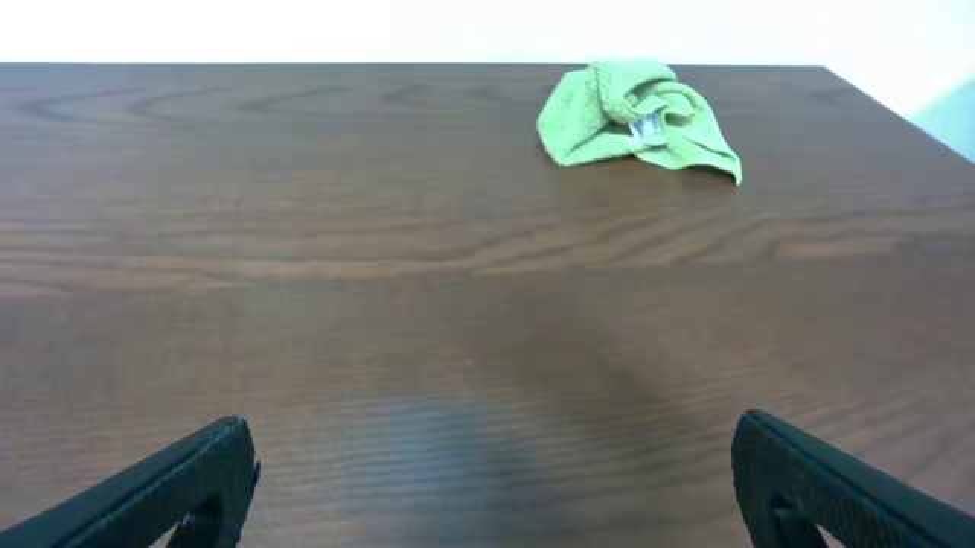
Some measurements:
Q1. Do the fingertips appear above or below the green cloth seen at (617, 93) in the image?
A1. below

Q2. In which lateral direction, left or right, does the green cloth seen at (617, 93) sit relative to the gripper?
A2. right

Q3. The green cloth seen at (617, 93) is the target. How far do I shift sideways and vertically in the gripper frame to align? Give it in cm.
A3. right 10.5, up 3.8

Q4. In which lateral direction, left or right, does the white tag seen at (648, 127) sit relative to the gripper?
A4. right

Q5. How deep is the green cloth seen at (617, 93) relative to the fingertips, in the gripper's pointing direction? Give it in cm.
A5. 34.4

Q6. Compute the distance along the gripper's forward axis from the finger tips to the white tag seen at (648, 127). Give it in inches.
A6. 13.9

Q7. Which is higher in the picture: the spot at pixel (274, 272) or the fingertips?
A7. the spot at pixel (274, 272)

